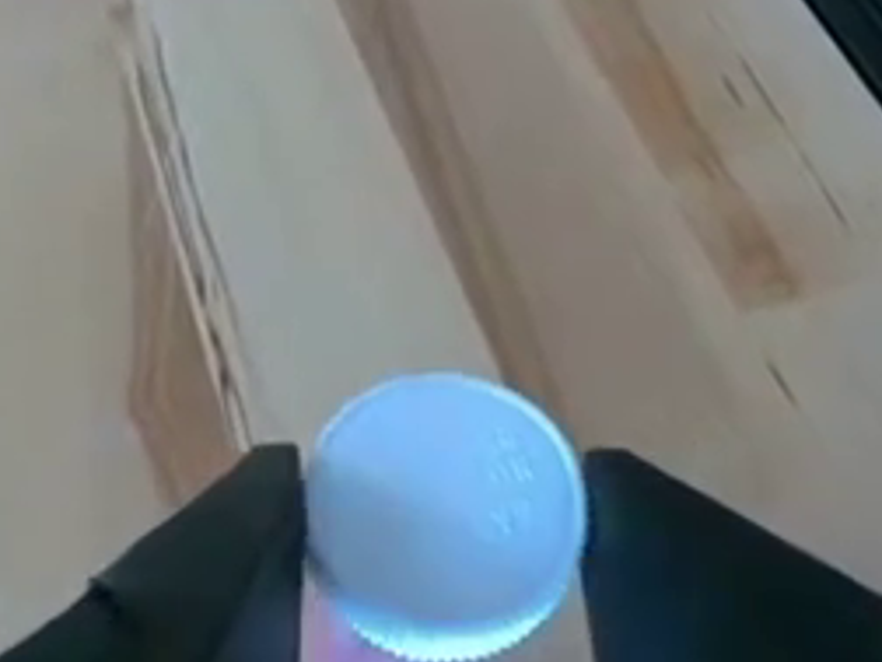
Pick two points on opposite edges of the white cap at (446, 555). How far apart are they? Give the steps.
Actual size ≈ 2.6 cm
Edge pixels: (446, 376), (446, 660)
Size in the image = 660 − 376 = 284 px
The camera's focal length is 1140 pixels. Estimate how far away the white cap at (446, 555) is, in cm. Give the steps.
Distance = focal length × actual size ÷ size in the image = 1140 × 2.6 ÷ 284 = 10.4 cm
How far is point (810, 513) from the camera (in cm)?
17.2
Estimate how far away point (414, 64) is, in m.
0.22
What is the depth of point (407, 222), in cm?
19.7
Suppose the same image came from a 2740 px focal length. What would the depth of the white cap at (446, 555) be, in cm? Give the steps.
Distance = focal length × actual size ÷ size in the image = 2740 × 2.6 ÷ 284 = 25.1 cm
